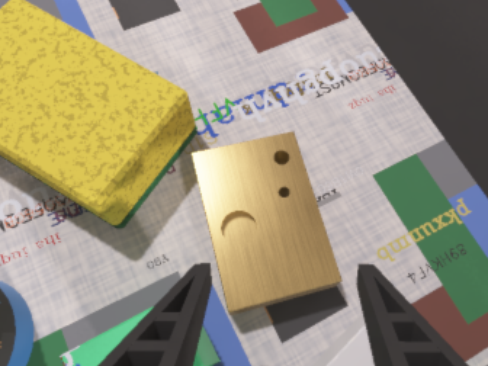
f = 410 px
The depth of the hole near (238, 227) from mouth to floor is 0.4 cm.
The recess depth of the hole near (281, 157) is 1.0 cm.
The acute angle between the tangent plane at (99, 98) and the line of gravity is 90°.
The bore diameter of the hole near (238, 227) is 1.6 cm.
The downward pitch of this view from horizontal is 67°.
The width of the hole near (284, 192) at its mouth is 0.6 cm.
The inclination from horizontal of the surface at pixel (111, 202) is 89°.
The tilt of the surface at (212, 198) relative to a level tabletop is 0°.
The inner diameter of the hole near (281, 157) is 0.8 cm.
